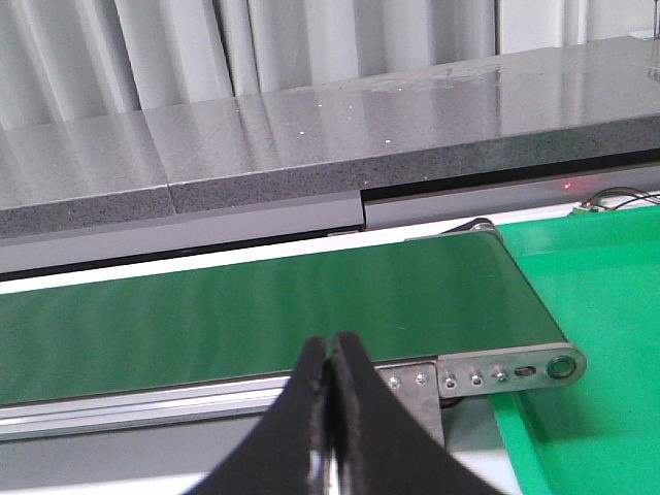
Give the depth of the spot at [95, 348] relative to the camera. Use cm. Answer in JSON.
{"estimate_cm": 35.9}
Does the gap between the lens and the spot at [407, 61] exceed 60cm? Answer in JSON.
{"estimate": true}
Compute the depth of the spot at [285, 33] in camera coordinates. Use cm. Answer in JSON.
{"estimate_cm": 111.2}
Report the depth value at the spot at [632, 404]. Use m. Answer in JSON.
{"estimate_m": 0.325}
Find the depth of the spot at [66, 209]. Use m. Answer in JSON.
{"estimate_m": 0.610}
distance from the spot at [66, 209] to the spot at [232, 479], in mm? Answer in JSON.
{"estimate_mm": 624}
